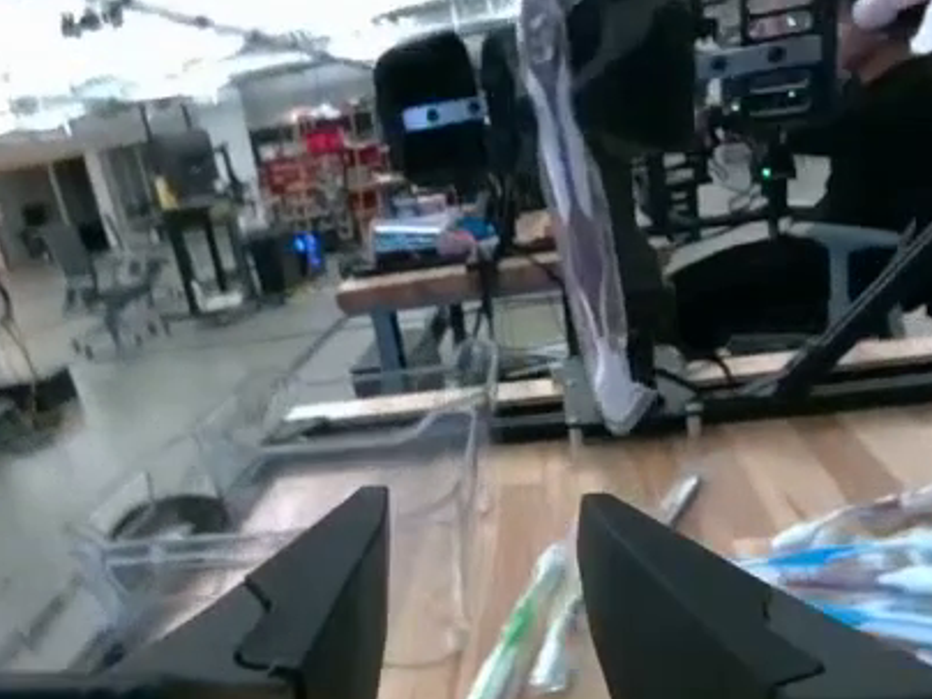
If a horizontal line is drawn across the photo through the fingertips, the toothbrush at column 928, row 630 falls below it.
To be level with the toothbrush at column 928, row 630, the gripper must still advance 21 centimeters.
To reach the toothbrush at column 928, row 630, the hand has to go right.
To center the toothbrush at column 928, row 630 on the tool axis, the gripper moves 24 centimeters to the right and 17 centimeters down.
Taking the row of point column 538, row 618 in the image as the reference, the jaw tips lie above it.
